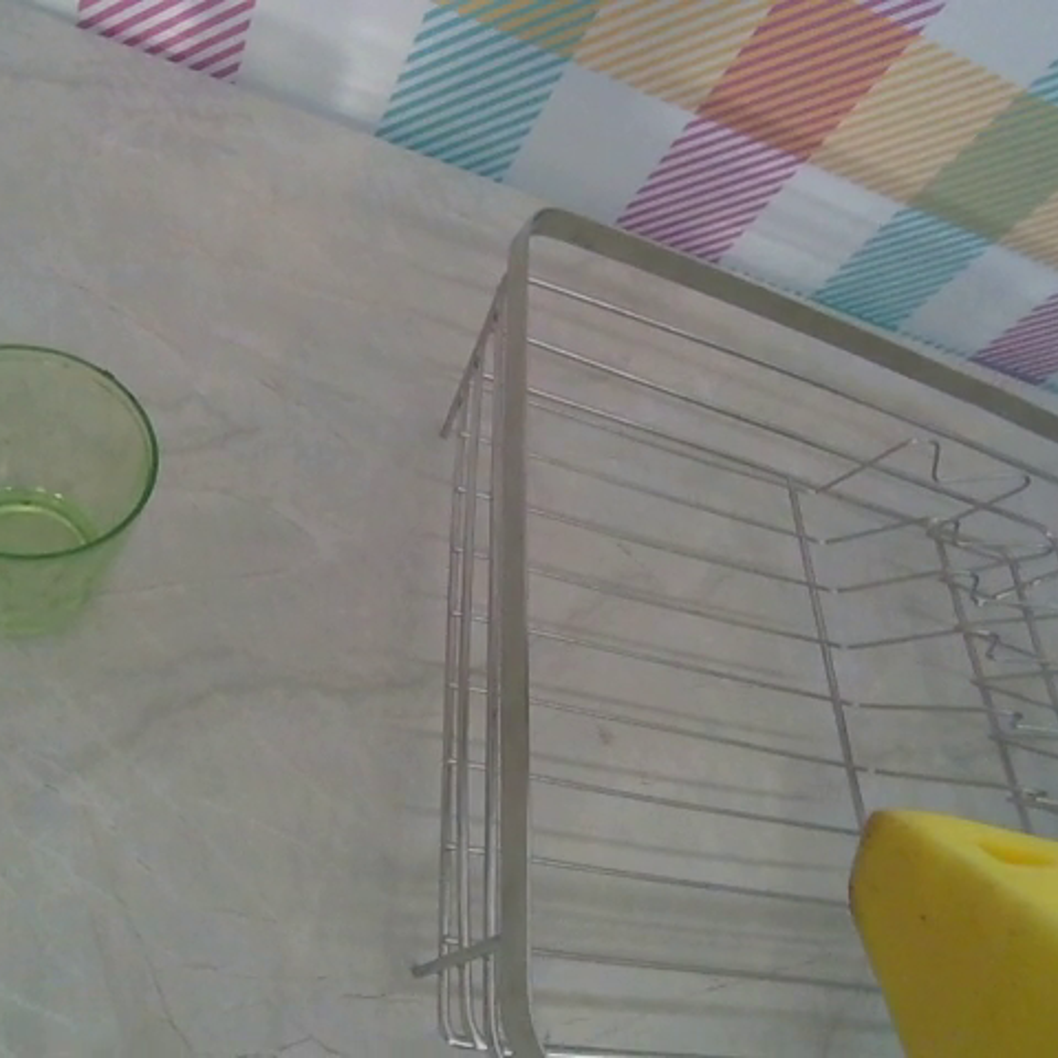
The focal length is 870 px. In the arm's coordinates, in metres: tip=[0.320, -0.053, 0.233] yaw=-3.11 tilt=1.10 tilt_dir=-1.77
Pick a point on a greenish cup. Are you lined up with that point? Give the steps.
Greenish cup: at (18, 488)
Going straight down, the gripper lands at: (129, 1020)
Offset right in the image ≈ -0.069 m
Offset up in the image ≈ 0.169 m
Image right, in the arm's axes = (cos(yaw), sin(yaw)) = (cos(-3.11), sin(-3.11)) = (-1.000, -0.032)
Image up, in the arm's axes = (-sin(yaw), cos(yaw)) = (0.032, -1.000)
Move = offset right × image right + offset up × image up = -0.069 × (-1.000, -0.032) + 0.169 × (0.032, -1.000) = (0.074, -0.167) m
New position = tip + move = (0.320, -0.053) + (0.074, -0.167) = (0.394, -0.220) m
Length of the move = √(0.074² + (-0.167)²) = 0.183 m
Lined up (within 0.02 m)? 0.183 ≥ 0.02, so no
